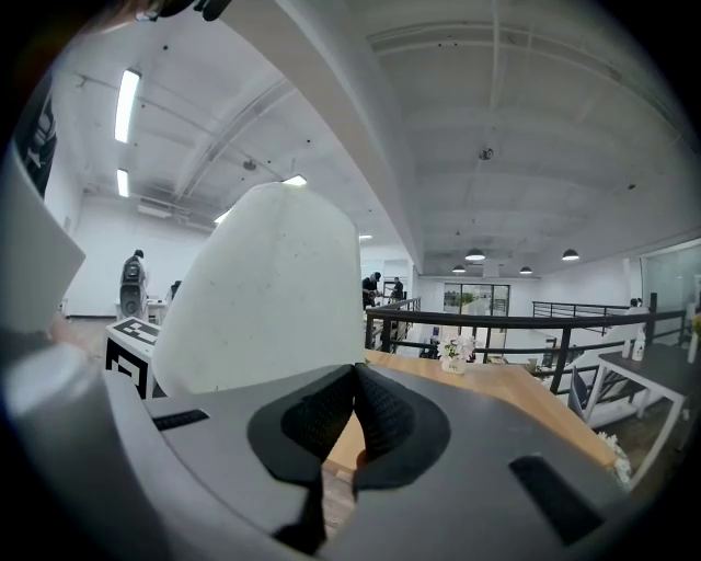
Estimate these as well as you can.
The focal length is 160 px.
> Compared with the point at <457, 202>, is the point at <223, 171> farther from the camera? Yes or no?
No.
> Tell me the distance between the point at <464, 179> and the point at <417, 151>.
Approximately 1.32 metres.
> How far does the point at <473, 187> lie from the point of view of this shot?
Depth: 3.06 metres.
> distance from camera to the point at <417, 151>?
Maybe 2.52 metres.
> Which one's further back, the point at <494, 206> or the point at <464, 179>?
The farther one is the point at <494, 206>.
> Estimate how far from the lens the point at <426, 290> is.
Maybe 6.86 metres.
